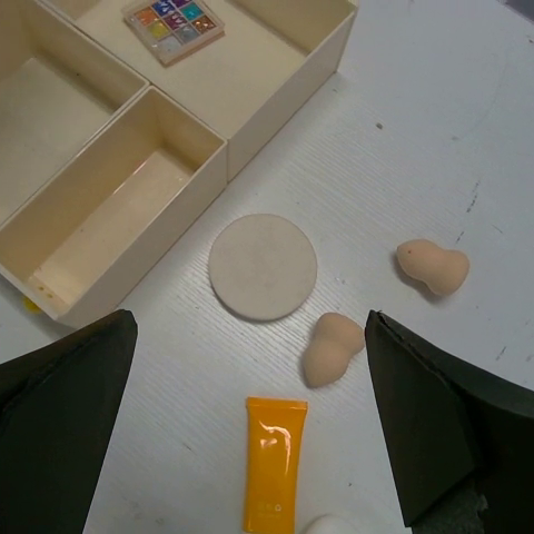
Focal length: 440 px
> In this image, how far are the gripper's fingertips from the labelled palette near <172, 28>? A rough figure will do.
37 centimetres
> Is the fingertip distance to the orange tube near <276, 422> shorter than 10 centimetres? Write 1 for yes and 0 for no.
0
